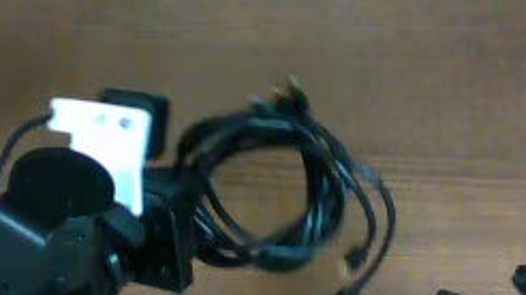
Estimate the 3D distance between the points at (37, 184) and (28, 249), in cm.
3.6
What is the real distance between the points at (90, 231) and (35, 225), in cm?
3.6
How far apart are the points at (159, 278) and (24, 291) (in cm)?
13.9
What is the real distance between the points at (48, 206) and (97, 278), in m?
0.10
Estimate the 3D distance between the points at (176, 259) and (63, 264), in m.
0.11
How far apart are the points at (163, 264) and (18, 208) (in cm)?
15.4
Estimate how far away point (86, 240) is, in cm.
51.6
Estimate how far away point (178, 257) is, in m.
0.61
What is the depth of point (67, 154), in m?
0.53
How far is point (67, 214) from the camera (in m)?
0.50
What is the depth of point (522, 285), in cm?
68.1
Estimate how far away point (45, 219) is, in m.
0.49
